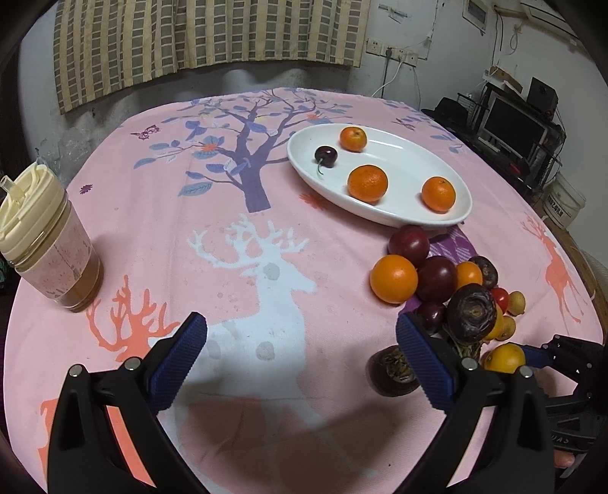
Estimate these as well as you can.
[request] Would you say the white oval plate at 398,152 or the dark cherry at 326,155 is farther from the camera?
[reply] the white oval plate
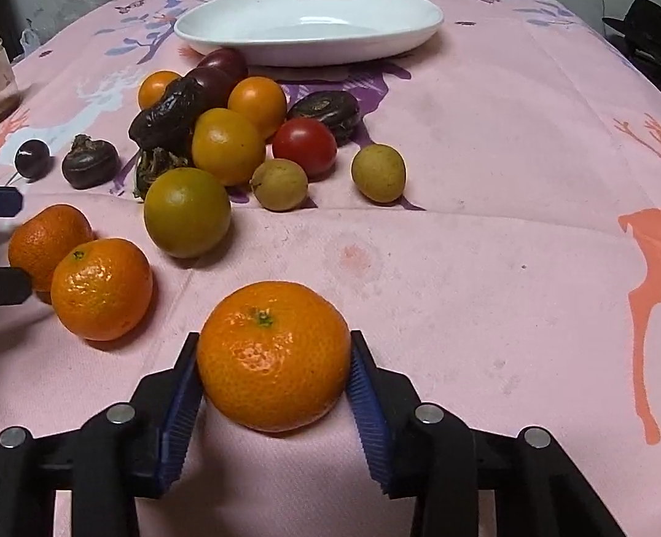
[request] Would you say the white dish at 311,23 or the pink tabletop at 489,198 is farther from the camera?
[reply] the white dish
